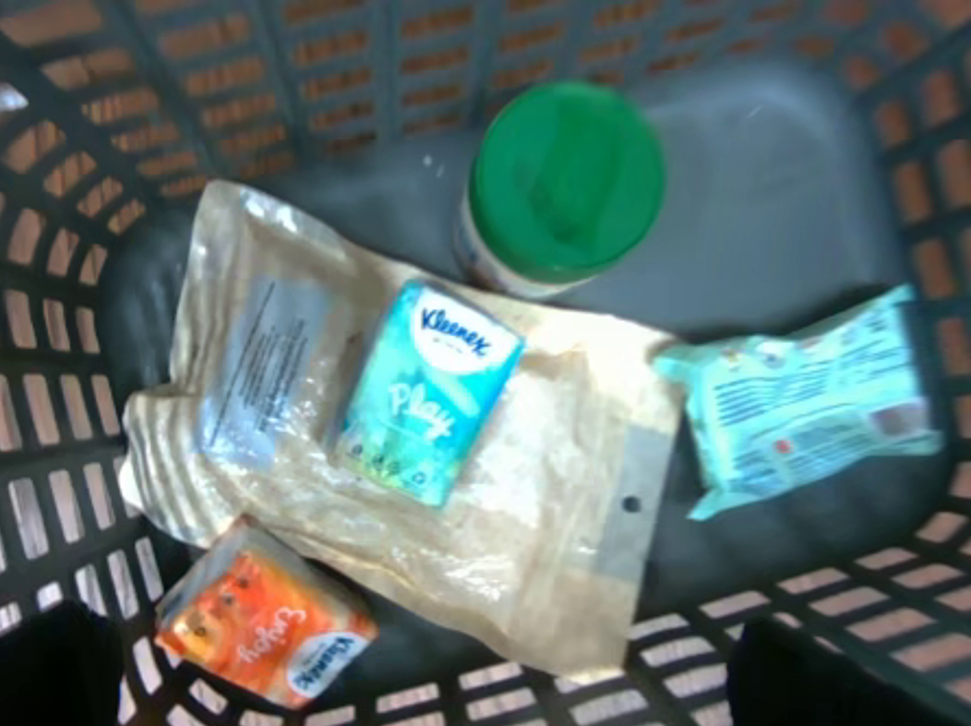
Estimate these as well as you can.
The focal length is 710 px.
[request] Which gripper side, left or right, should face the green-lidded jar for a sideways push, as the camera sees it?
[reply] Right
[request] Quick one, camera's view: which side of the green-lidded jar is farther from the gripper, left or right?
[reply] Right
